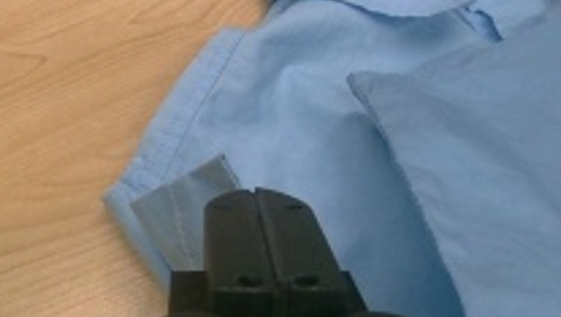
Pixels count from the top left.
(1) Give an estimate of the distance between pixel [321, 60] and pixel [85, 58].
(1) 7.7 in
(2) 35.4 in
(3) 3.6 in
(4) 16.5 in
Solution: 3
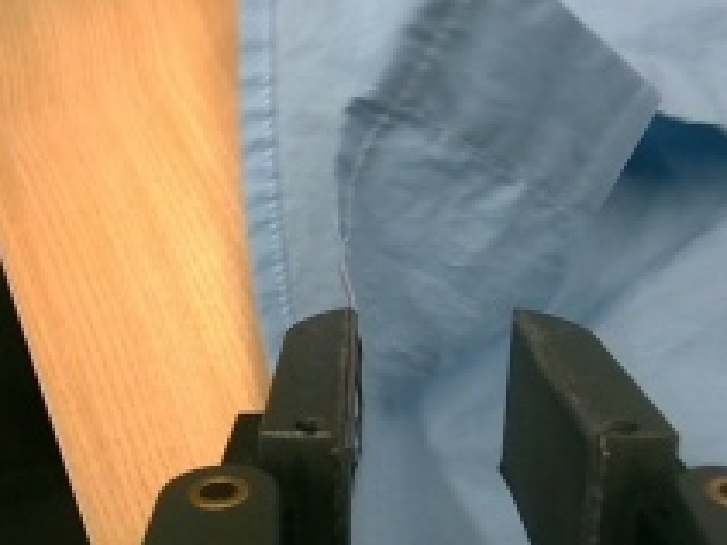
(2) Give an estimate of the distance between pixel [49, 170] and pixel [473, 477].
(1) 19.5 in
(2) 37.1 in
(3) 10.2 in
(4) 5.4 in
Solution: 4
